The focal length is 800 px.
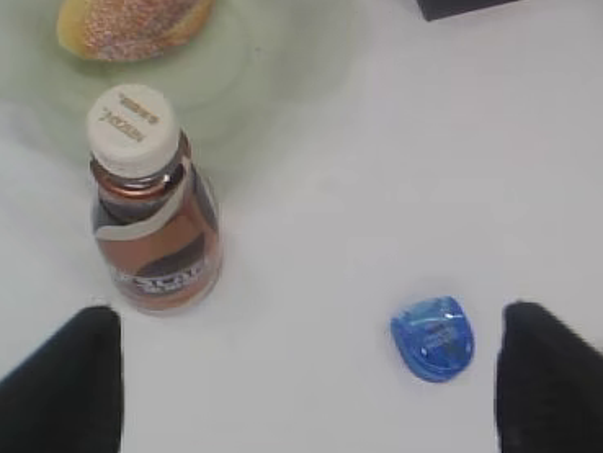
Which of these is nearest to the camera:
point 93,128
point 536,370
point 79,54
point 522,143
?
point 536,370

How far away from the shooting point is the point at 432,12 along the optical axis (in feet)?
1.623

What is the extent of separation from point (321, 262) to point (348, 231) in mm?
24

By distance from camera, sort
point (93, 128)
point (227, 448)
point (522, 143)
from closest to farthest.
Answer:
point (93, 128) < point (227, 448) < point (522, 143)

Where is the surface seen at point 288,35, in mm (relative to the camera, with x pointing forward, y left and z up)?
(476, 8, 115)

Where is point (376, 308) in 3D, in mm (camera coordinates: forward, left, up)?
(434, -40, -43)

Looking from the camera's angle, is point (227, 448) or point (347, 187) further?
point (347, 187)

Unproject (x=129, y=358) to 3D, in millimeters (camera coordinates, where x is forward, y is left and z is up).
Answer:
(418, 87, -67)

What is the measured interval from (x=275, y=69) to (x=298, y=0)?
0.044m

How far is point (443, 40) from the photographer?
49.7 cm

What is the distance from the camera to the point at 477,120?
47.8 cm

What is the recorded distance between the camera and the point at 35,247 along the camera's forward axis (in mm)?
435

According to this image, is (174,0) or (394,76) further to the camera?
(394,76)

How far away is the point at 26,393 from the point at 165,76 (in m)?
0.398

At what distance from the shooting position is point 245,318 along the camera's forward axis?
42.8cm

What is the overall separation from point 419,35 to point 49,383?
43.8 cm

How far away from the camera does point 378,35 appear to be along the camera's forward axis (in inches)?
19.51

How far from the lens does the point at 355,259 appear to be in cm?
44.3

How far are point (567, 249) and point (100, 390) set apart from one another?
385 millimetres

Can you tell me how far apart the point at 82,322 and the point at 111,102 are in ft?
0.611

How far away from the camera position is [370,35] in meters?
0.495

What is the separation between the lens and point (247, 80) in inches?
18.69
